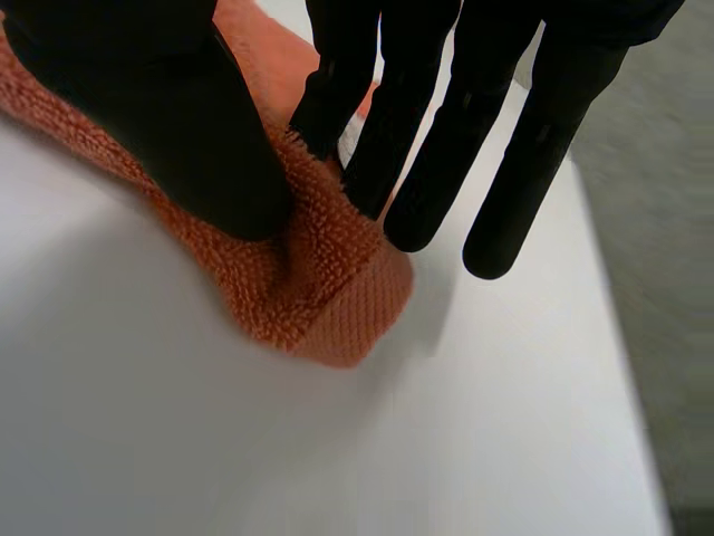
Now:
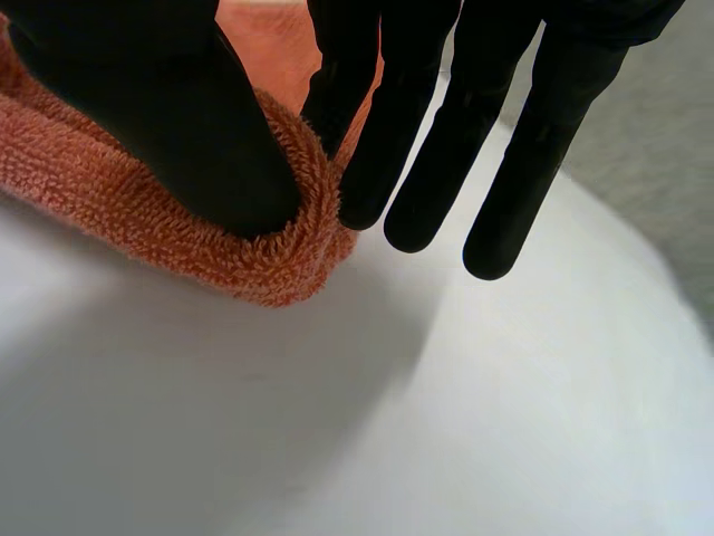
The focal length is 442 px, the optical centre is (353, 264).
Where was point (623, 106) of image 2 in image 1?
out of view
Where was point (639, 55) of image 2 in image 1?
out of view
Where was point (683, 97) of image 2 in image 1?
out of view
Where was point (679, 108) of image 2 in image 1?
out of view
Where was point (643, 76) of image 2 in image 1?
out of view
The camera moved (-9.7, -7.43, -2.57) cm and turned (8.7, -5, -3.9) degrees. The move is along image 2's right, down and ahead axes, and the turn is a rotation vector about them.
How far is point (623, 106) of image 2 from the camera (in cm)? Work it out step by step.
Same point in image 1: out of view, so can't triangulate
Depth ≈ 54.6 cm
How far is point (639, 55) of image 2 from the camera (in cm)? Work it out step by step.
Same point in image 1: out of view, so can't triangulate
Depth ≈ 51.8 cm
